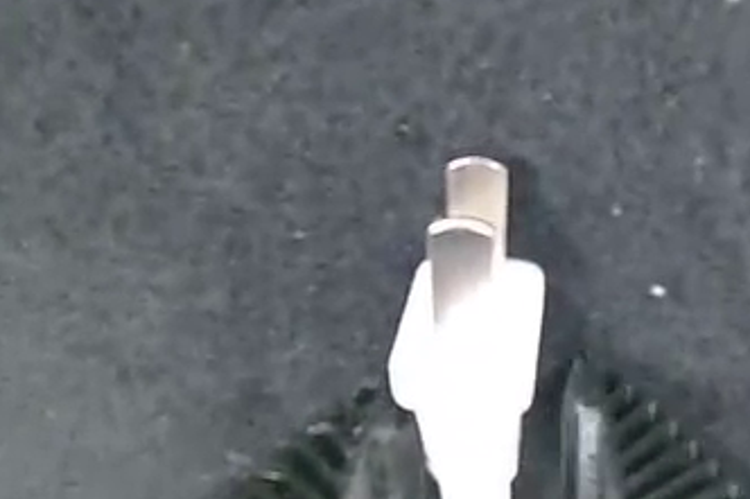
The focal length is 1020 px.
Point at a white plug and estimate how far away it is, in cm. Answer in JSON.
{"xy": [464, 346], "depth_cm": 11.4}
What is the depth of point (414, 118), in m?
0.112
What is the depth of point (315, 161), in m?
0.115
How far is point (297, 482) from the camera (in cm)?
10.7
